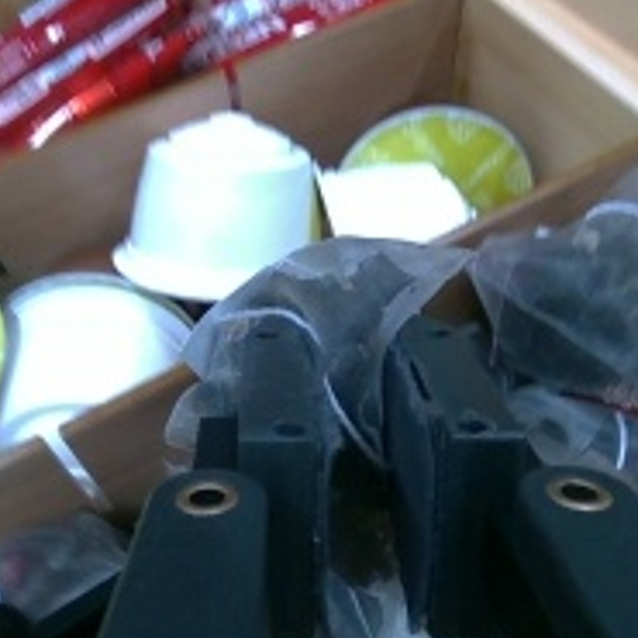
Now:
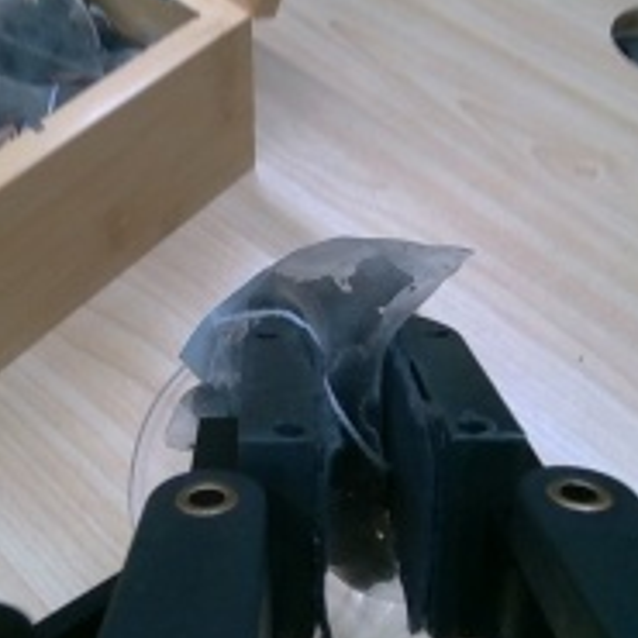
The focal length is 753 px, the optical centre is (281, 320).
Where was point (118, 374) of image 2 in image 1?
out of view
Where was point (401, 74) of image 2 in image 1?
out of view
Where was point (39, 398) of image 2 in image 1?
out of view
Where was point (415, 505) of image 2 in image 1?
on the gripper
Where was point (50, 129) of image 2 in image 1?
out of view
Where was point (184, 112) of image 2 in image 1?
out of view
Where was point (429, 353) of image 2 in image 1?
on the gripper
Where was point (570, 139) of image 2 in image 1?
out of view
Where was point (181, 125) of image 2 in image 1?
out of view
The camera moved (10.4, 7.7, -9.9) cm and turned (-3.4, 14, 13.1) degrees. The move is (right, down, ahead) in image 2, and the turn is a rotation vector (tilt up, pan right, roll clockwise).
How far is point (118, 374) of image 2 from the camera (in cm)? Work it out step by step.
Match in image 1: out of view, so can't triangulate
Depth ≈ 26.3 cm
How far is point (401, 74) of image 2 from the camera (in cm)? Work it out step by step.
Match in image 1: out of view, so can't triangulate
Depth ≈ 34.0 cm
